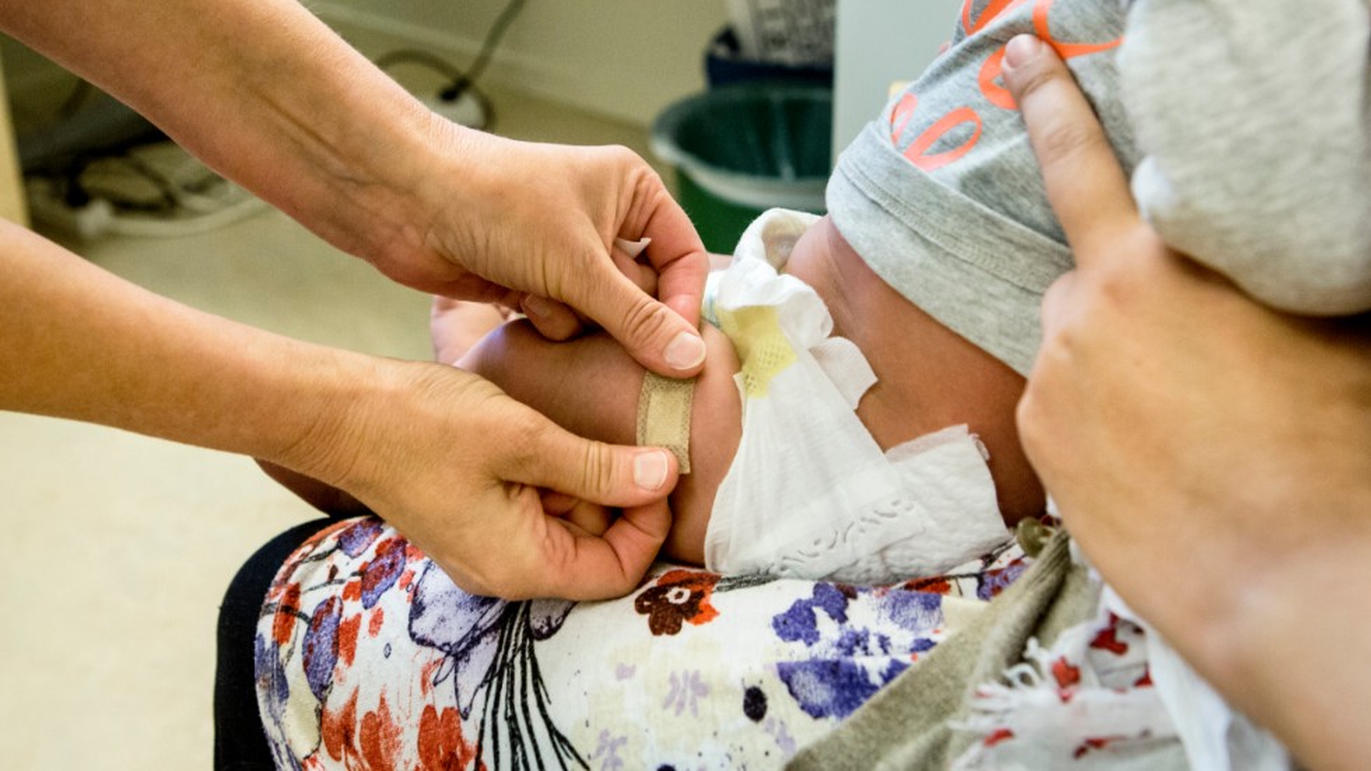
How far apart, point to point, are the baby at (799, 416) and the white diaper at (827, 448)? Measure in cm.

Roughly 2.0 centimeters in a straight line.

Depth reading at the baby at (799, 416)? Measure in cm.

Around 76.7 centimeters.

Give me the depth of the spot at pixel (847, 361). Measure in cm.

Estimated at 77.6 centimeters.

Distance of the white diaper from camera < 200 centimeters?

yes

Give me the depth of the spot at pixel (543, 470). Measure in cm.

78.1 centimeters, roughly.

